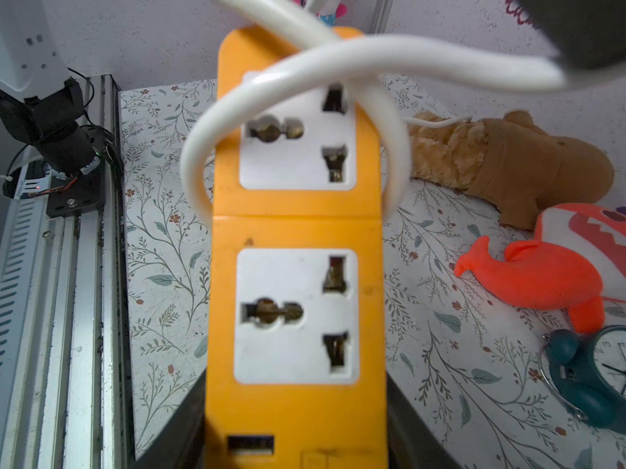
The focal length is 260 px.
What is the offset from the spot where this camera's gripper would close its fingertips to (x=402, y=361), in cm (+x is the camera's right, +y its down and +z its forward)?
(10.7, 8.6, 21.4)

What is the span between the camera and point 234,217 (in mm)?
74

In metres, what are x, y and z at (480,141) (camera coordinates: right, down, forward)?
(0.250, -0.131, 0.409)

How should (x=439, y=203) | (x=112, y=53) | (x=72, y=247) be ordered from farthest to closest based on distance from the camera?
(x=112, y=53)
(x=439, y=203)
(x=72, y=247)

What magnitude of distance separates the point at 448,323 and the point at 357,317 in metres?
0.320

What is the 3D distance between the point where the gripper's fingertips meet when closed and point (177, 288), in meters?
0.280

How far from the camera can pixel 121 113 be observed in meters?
0.510

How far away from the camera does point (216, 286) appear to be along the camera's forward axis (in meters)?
0.072

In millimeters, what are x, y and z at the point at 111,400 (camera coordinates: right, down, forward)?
(-201, 154, 250)

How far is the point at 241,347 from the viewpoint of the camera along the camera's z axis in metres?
0.072

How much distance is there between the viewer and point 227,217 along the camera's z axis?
0.241ft

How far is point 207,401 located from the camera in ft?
0.228

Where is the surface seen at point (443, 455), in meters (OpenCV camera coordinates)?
(0.032, 0.050, 0.067)

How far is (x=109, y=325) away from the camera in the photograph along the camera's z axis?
287mm

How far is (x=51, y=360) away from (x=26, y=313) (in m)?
0.068

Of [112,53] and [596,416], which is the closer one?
[596,416]

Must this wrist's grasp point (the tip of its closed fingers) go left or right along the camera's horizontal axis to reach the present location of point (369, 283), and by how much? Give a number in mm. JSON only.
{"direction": "right", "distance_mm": 22}

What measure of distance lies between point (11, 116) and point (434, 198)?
1.974 ft

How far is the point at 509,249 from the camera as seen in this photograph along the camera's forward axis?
369 millimetres

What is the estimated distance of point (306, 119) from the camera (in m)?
0.077

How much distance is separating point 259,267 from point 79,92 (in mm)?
417

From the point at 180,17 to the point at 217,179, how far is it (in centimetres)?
72.8

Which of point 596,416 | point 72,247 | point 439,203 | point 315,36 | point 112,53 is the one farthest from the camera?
point 112,53

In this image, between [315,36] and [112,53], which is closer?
[315,36]

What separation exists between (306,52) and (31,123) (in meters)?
0.428

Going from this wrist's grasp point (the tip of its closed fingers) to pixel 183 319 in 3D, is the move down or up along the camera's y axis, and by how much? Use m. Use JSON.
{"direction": "down", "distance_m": 0.044}

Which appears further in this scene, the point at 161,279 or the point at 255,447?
the point at 161,279
